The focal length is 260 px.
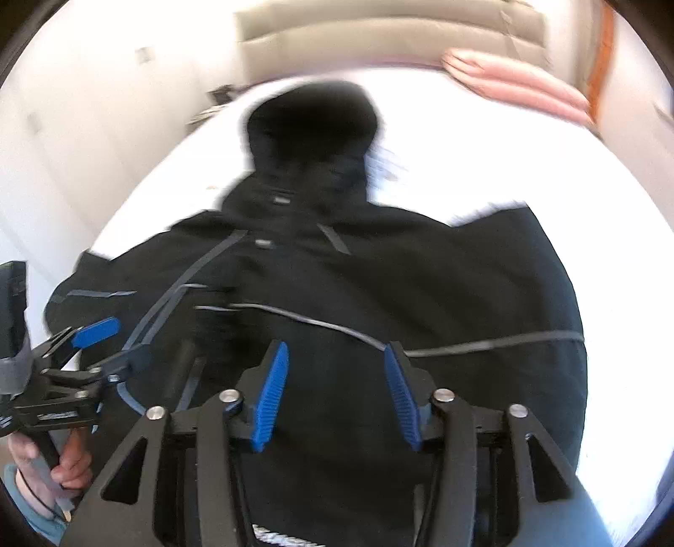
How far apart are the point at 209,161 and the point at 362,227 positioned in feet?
1.677

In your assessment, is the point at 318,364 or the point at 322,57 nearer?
the point at 318,364

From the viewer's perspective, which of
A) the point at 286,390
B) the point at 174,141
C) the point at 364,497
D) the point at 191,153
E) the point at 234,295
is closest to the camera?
the point at 364,497

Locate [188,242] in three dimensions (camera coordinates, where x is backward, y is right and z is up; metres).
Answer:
(-0.319, -0.204, 0.052)

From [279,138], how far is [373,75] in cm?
95.4

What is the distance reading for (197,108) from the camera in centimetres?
146.7

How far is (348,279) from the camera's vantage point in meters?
0.243

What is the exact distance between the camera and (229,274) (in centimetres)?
26.9

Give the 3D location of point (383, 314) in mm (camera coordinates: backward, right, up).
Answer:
(-214, 42, -30)

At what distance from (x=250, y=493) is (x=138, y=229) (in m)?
0.530

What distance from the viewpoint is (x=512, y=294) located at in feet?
0.647

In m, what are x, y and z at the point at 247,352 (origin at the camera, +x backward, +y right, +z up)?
(-0.215, -0.078, -0.066)

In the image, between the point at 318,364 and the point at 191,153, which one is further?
the point at 191,153

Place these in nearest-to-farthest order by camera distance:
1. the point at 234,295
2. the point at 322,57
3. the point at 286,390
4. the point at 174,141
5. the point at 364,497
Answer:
the point at 364,497
the point at 286,390
the point at 234,295
the point at 322,57
the point at 174,141

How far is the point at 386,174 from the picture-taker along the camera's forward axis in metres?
0.375

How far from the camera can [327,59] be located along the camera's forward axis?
41.84 inches

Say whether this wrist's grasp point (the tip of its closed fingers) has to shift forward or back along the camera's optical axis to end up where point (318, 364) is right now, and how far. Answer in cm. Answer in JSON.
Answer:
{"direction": "forward", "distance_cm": 6.9}

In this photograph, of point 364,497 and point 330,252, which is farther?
point 330,252

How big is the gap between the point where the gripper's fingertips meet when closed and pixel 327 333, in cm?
8.5

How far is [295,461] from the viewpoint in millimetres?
151

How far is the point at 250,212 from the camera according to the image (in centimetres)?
31.4

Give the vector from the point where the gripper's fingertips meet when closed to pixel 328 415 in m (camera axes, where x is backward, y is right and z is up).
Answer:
(-0.042, -0.005, -0.064)

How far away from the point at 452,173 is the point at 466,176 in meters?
0.025

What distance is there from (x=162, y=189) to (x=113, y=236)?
17.3 centimetres

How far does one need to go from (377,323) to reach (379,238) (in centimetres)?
9.6

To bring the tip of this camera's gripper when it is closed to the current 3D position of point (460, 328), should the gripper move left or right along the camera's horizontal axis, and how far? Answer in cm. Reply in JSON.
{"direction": "right", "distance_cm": 10.4}

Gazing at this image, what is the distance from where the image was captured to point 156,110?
3.646 feet
